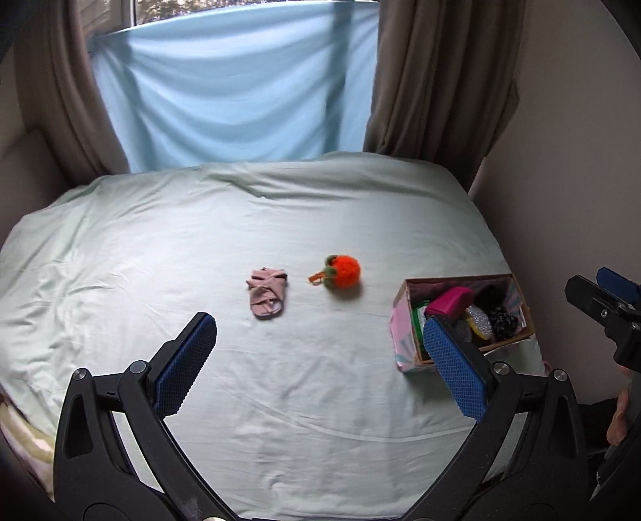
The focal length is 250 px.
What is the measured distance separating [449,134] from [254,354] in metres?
1.01

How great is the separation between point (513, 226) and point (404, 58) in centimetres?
69.3

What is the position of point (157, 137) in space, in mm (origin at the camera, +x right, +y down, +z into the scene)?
(-732, -529, 838)

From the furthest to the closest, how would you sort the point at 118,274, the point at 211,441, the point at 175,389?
1. the point at 118,274
2. the point at 211,441
3. the point at 175,389

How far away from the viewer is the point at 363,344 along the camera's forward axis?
18.48 inches

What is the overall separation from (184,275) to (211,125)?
2.248 feet

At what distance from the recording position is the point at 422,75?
0.57 meters

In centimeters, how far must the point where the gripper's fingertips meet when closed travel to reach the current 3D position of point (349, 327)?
38.4

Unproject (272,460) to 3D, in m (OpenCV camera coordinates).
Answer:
(-0.083, 0.362, 0.312)

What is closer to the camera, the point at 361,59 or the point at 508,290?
the point at 508,290

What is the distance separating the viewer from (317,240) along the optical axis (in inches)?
24.83

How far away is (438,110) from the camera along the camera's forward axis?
71.5 centimetres

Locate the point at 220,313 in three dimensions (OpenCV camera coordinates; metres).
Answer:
(-0.214, 0.127, 0.489)

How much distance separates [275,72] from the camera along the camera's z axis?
0.73m

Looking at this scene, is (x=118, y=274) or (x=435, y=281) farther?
(x=118, y=274)

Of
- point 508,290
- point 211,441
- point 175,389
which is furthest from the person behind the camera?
point 508,290

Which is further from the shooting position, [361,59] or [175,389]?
[361,59]

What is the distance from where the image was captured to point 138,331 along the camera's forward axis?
0.43 meters

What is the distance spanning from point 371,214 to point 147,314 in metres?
0.65

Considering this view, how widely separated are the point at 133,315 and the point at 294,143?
89.0 centimetres

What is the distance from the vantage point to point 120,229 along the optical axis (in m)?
0.61

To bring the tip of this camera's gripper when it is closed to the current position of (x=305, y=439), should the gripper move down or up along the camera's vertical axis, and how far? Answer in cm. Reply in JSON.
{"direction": "down", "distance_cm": 29.4}

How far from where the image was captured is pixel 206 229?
24.77 inches

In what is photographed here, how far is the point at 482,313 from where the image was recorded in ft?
1.50

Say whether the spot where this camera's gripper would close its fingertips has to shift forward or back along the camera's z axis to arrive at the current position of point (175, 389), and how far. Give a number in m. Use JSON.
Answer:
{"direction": "back", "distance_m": 0.063}

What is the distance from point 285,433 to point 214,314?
0.933 feet

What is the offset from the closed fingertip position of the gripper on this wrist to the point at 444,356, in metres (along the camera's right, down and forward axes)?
(0.052, 0.008, -0.044)
